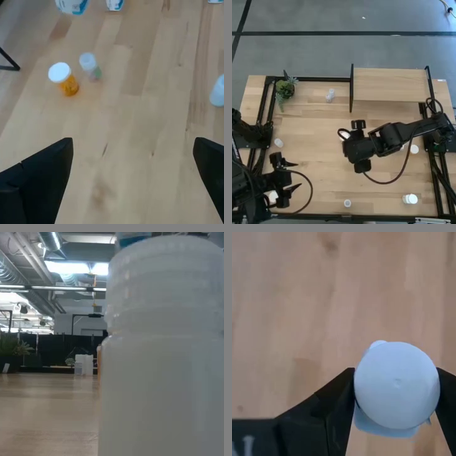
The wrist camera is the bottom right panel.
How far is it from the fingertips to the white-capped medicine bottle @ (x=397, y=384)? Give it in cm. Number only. 2.2
